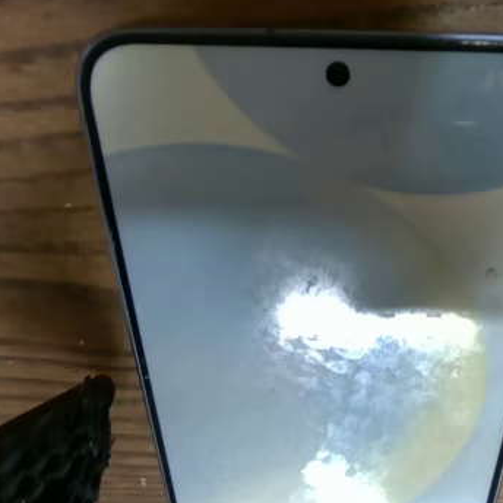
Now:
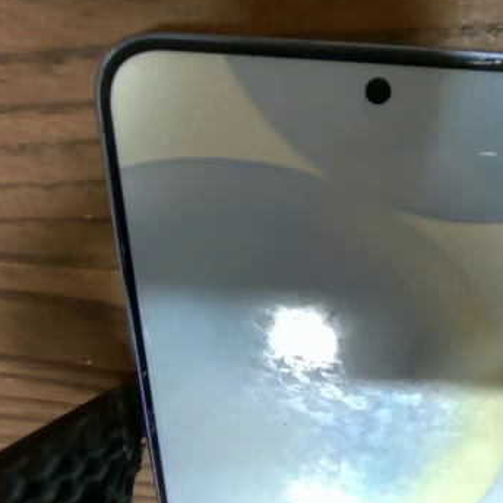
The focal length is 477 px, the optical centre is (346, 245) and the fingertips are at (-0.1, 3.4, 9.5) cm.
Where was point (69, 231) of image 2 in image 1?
[51, 221]
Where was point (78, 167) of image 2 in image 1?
[54, 160]
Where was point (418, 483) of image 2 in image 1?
[401, 440]
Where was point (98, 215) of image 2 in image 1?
[76, 204]
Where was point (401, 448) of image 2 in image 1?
[382, 408]
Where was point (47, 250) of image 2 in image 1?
[32, 240]
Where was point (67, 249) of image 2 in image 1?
[51, 237]
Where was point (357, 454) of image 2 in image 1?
[342, 415]
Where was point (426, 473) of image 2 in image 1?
[407, 430]
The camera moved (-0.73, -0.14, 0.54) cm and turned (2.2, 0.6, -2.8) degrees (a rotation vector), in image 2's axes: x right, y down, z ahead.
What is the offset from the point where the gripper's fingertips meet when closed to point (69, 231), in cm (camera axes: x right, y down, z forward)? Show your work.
Same point in image 1: (51, 221)
Lens distortion: small
Corrected for the turn = (51, 221) rotated by (-2.2, -0.6, 2.8) degrees = (46, 225)
Disparity in x = 46 − 69 = -23 px
Pixels from centre = 46 − 346 = -300 px
Depth = (focal length × move right − pixels from centre × move ahead) ÷ disparity = (477 × (-0.73) − (-300) × 0.54) ÷ (-23) = (-348.21 − (-162)) ÷ (-23) = -186.21 ÷ (-23) = 8.1 cm
Right of the camera = (x − centre x) × depth ÷ focal length = (69 − 346) × 8.1 ÷ 477 = -4.7 cm
Down from the camera = (y − centre y) × depth ÷ focal length = (231 − 245) × 8.1 ÷ 477 = -0.2 cm
Offset = (right, down, depth) − fingertips = (-4.7, -0.2, 8.1) − (-0.1, 3.4, 9.5) = (-4.6, -3.6, -1.4) cm
Would closing now pinch that exact spot? no
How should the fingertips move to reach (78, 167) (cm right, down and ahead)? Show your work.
Same point in image 1: (54, 160)
Lens distortion: small
Corrected for the turn = (54, 160) rotated by (-2.2, -0.6, 2.8) degrees = (53, 164)
Disparity in x = 53 − 78 = -25 px
Pixels from centre = 53 − 346 = -293 px
Depth = (focal length × move right − pixels from centre × move ahead) ÷ disparity = (477 × (-0.73) − (-293) × 0.54) ÷ (-25) = (-348.21 − (-158.22)) ÷ (-25) = -189.99 ÷ (-25) = 7.6 cm
Right of the camera = (x − centre x) × depth ÷ focal length = (78 − 346) × 7.6 ÷ 477 = -4.3 cm
Down from the camera = (y − centre y) × depth ÷ focal length = (167 − 245) × 7.6 ÷ 477 = -1.2 cm
Offset = (right, down, depth) − fingertips = (-4.3, -1.2, 7.6) − (-0.1, 3.4, 9.5) = (-4.2, -4.6, -1.9) cm
Would closing now pinch that exact spot? no
